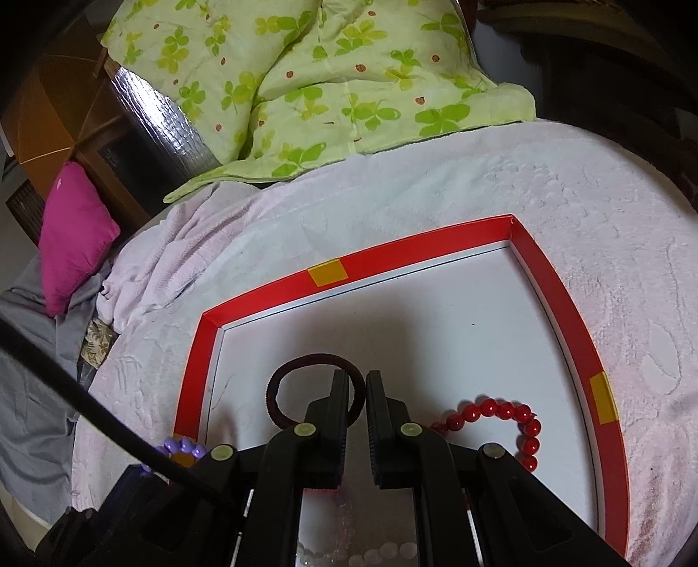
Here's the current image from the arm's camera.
Where in the image do you see the red-rimmed box, and how far from the camera (in centimetres)? Answer none if you can't see it.
Answer:
(567, 314), 11 centimetres
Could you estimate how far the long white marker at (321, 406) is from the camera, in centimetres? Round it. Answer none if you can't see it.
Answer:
none
